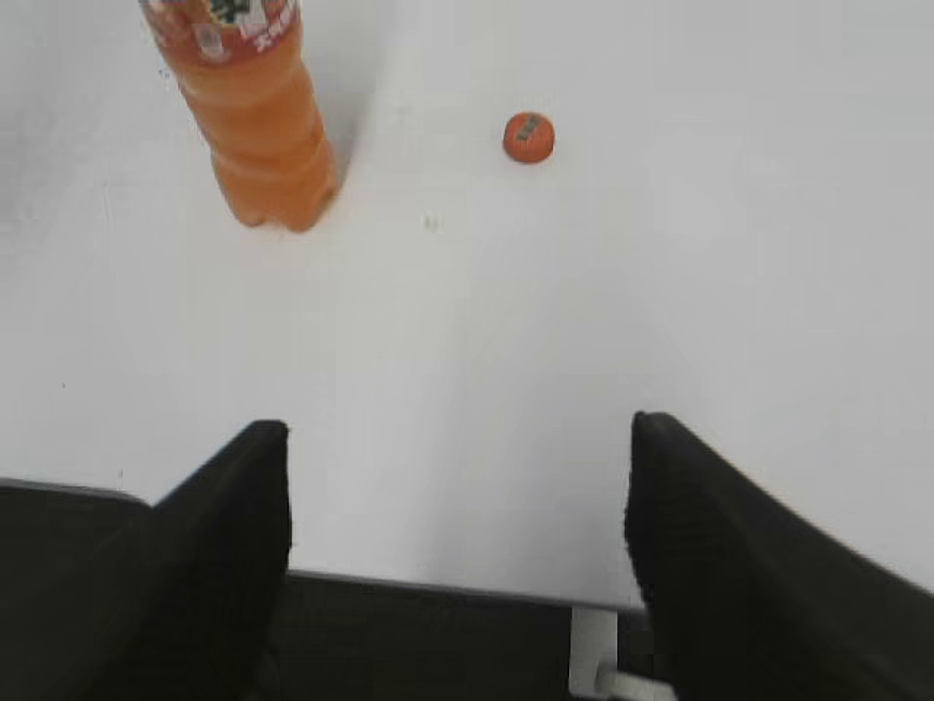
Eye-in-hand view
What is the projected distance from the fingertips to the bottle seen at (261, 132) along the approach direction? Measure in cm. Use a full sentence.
The along-axis distance from the fingertips to the bottle seen at (261, 132) works out to 22.4 centimetres.
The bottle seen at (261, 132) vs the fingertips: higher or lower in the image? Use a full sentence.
In the image, the bottle seen at (261, 132) appears higher than the fingertips.
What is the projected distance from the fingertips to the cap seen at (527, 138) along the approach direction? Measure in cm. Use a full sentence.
The along-axis distance from the fingertips to the cap seen at (527, 138) works out to 30.8 centimetres.
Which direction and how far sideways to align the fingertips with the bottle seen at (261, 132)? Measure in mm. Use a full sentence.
The TCP must translate sideways to align with the bottle seen at (261, 132), by 84 millimetres left.
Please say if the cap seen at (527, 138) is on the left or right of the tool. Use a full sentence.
Aligning the TCP with the cap seen at (527, 138) requires a shift to the right.
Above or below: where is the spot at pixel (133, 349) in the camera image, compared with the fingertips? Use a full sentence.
The spot at pixel (133, 349) appears above the fingertips in the camera image.
